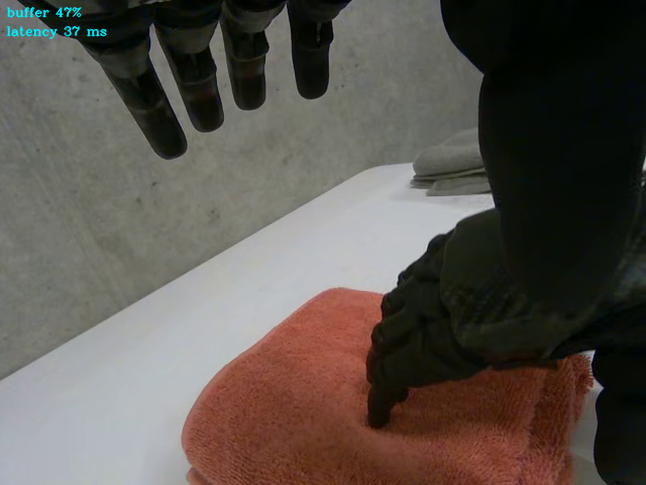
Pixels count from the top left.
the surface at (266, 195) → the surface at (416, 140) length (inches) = 21
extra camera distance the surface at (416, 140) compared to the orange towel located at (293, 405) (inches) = 35
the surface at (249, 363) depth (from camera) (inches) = 11
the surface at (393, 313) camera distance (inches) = 8
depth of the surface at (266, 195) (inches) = 33
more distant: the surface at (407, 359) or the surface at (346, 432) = surface at (346, 432)
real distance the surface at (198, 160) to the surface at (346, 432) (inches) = 25
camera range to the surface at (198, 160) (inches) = 29
